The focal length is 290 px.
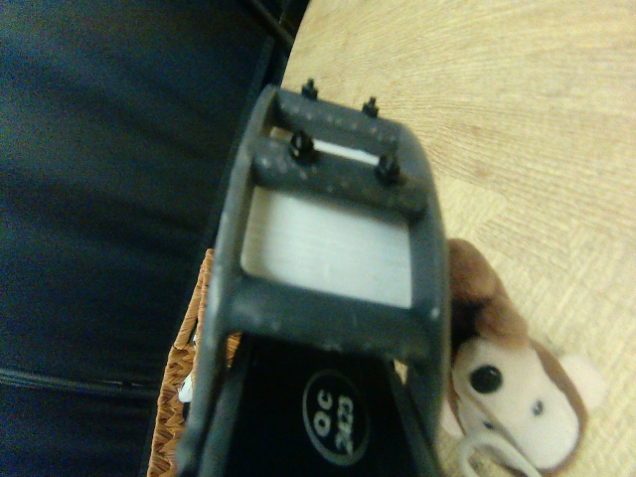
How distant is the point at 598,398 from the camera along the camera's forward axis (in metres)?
0.080

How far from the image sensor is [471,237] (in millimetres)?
129

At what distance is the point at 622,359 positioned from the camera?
78 mm
